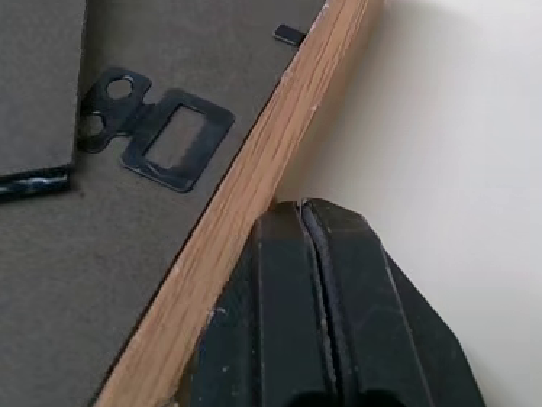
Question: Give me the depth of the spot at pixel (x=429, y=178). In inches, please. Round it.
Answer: 5 inches

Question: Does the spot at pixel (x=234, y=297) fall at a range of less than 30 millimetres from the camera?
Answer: no

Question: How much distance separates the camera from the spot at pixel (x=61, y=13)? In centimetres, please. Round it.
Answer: 12 centimetres

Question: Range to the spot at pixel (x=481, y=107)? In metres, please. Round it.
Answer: 0.14 metres

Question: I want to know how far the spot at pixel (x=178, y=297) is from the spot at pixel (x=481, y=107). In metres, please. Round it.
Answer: 0.09 metres

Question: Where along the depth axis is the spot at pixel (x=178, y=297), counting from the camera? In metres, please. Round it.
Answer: 0.08 metres

